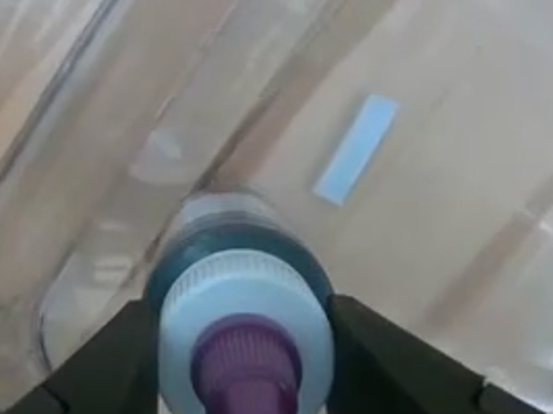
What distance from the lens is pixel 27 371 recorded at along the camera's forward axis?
200 millimetres

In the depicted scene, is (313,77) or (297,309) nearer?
(297,309)

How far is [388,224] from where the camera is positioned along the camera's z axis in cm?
20.5

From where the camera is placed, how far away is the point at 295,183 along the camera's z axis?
201mm

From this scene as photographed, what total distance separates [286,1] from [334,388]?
0.428 feet

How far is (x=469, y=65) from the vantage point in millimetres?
202

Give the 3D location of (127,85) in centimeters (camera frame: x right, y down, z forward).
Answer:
(-4.4, -3.6, 19.4)

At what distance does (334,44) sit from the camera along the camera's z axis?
7.80 inches

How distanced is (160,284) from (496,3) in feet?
0.466

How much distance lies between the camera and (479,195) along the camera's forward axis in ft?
0.677

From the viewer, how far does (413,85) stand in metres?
0.201

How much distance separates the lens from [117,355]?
0.080m

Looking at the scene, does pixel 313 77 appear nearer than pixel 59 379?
No

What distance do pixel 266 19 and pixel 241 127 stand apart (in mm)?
32

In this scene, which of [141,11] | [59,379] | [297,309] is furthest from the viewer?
[141,11]

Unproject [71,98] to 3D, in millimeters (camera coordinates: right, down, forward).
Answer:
(-61, -32, 193)

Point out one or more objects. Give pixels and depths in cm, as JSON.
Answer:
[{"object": "purple cap", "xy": [230, 357], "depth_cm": 9.1}]

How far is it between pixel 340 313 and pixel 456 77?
4.82 inches
